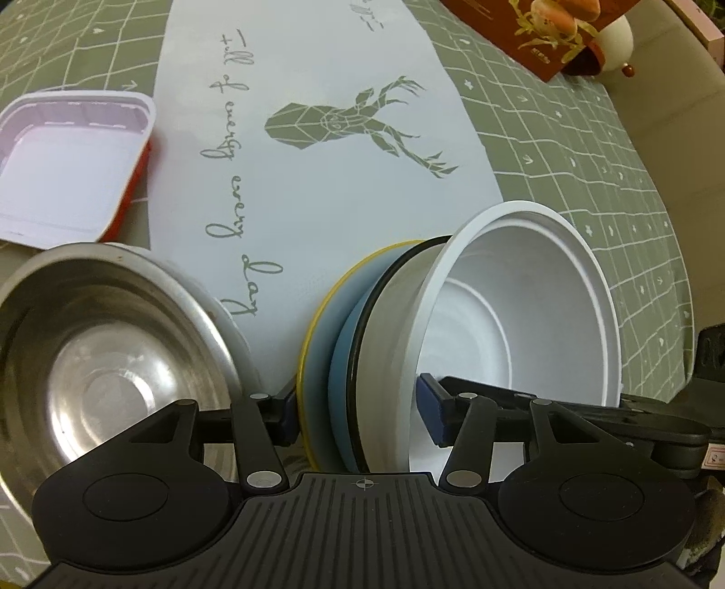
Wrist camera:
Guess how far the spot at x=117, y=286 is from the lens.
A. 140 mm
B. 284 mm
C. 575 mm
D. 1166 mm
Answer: A
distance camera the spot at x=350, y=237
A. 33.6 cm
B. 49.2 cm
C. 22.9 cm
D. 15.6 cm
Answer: C
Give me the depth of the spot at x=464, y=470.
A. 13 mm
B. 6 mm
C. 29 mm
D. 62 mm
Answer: D
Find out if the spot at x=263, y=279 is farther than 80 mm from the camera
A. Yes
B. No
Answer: A
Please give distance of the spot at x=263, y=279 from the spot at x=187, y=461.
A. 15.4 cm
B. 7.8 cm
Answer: A
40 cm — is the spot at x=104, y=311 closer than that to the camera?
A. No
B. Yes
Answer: B
